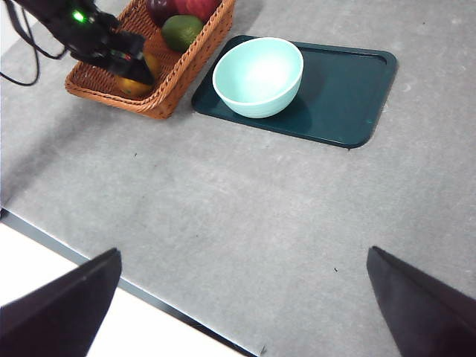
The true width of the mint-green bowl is 119 mm.
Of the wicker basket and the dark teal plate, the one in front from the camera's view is the dark teal plate.
